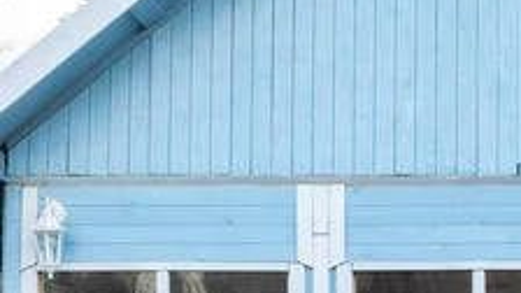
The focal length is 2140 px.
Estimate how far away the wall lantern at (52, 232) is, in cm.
1003.1
